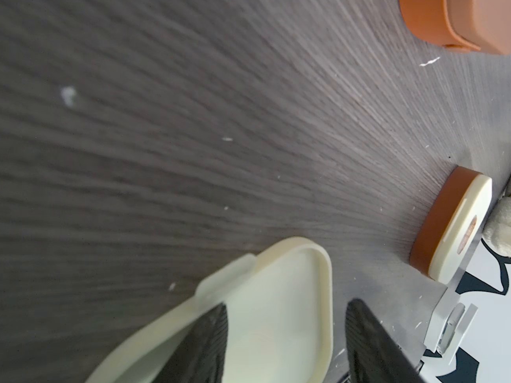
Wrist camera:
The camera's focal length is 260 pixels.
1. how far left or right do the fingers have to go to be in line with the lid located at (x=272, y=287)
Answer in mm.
left 3
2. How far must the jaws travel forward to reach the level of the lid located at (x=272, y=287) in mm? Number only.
17
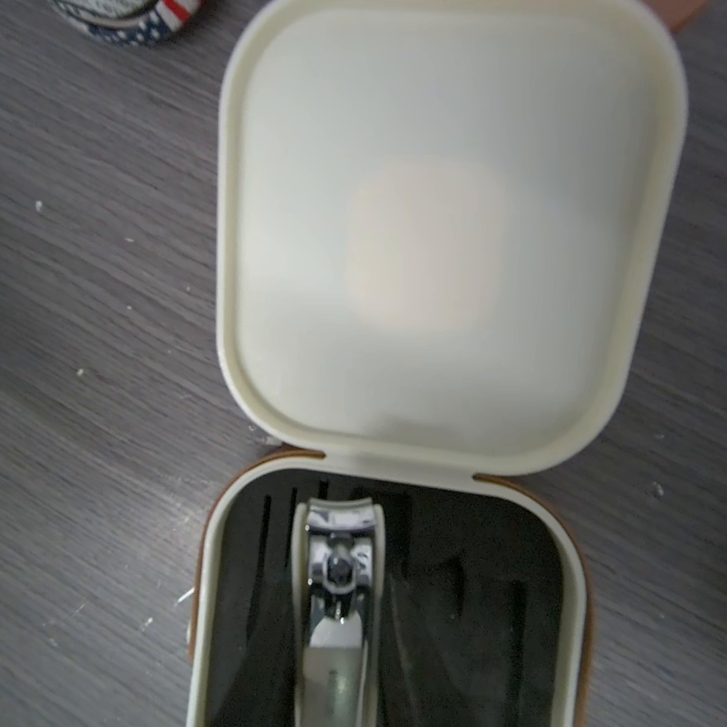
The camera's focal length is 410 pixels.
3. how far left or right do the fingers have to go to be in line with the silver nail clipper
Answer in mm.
left 3
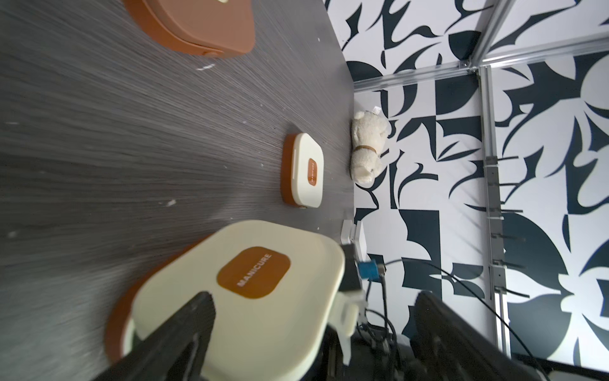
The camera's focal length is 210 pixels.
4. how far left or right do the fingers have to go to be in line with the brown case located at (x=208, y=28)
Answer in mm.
left 76
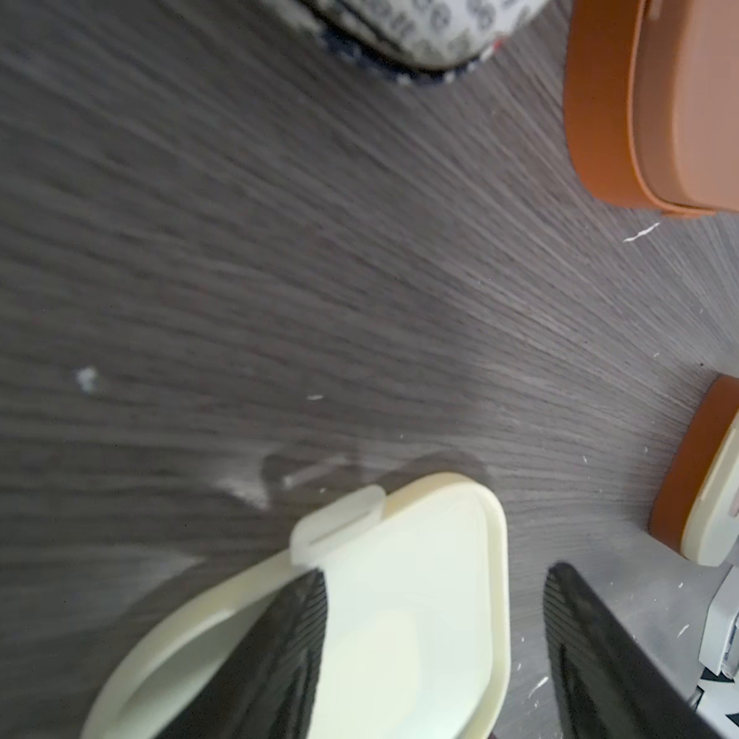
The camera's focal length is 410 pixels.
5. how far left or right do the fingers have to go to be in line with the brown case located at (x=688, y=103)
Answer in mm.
right 58
